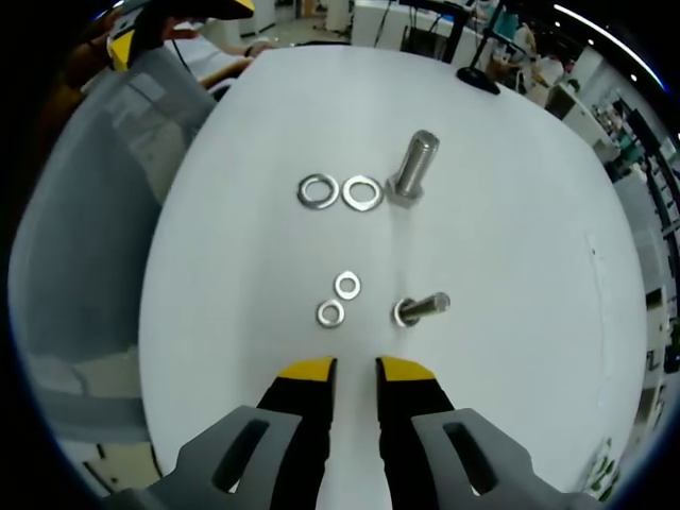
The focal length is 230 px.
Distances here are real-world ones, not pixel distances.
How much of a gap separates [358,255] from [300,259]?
42 mm

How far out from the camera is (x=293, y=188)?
0.593 ft

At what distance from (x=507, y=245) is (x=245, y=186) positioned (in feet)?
0.821

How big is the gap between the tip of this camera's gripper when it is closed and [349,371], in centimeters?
1.6

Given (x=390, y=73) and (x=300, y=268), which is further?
(x=390, y=73)

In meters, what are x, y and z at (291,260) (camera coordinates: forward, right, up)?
(0.159, -0.041, -0.001)

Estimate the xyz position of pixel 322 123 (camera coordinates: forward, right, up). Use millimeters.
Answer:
(213, -28, 148)

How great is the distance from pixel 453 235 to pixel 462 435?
0.159m

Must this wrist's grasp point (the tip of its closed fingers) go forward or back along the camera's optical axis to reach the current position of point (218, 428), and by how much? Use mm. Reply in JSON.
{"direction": "back", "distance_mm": 82}

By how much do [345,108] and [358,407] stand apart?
0.296 metres

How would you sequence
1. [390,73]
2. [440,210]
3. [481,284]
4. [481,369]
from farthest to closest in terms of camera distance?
[390,73] > [440,210] > [481,284] > [481,369]

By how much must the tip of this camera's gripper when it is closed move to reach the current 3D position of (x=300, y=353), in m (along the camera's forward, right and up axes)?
(0.013, -0.036, 0.000)

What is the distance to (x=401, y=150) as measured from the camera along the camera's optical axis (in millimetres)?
206

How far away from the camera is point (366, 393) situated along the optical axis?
13.1cm

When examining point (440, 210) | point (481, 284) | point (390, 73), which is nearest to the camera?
point (481, 284)

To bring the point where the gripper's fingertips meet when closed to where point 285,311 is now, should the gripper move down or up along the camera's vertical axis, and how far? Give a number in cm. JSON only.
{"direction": "up", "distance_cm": 2.6}

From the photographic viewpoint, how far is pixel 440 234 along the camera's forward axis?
0.175 metres

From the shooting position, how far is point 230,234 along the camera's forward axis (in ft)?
0.536

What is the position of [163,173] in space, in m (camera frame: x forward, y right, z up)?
(0.201, -0.239, 0.111)

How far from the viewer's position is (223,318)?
141 mm

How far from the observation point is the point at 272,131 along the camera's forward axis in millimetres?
207

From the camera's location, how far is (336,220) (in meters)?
0.173

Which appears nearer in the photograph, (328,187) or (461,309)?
(461,309)

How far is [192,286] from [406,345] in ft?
0.549

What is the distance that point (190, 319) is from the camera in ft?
0.454

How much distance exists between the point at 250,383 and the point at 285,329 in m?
0.047

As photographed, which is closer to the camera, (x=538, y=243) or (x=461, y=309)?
(x=461, y=309)
